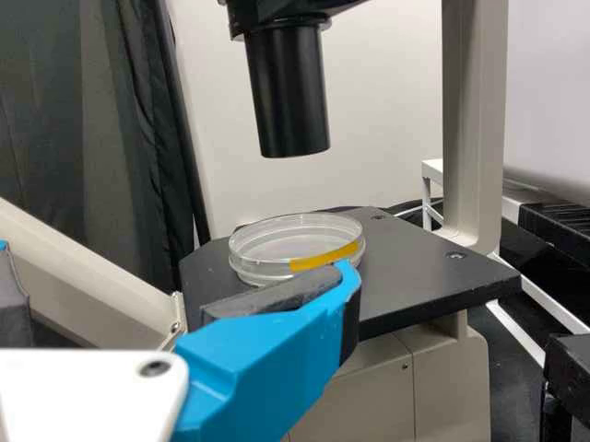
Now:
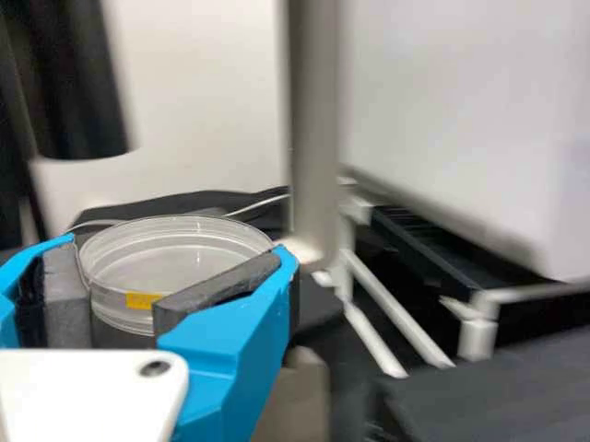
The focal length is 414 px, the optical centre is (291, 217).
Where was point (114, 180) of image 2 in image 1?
[261, 200]
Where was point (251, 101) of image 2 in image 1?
[382, 120]
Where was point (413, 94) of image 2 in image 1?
[563, 86]
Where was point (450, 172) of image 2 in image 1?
out of view
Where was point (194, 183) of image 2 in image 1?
[330, 201]
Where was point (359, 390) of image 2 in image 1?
[517, 389]
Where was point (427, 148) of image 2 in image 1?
[583, 137]
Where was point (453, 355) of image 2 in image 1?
out of view
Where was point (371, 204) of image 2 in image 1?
[520, 202]
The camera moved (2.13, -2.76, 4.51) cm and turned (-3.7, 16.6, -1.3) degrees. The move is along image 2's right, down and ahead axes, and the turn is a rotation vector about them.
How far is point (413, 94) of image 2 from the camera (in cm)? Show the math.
In image 1: (563, 86)
Lens distortion: small
With the camera's turn undone = (563, 86) rotated by (3.7, -16.6, 1.3) degrees = (422, 79)
Parallax in y = 79 − 94 = -15 px
Pixels from centre = 79 − 217 = -138 px
Depth = (focal length × move down − pixels from centre × move ahead) ÷ parallax = (414 × (-2.76) − (-138) × 4.51) ÷ (-15) = (-1142.64 − (-622.38)) ÷ (-15) = -520.26 ÷ (-15) = 34.7 cm
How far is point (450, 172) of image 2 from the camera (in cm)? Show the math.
In image 1: out of view, so can't triangulate
Depth ≈ 30.9 cm
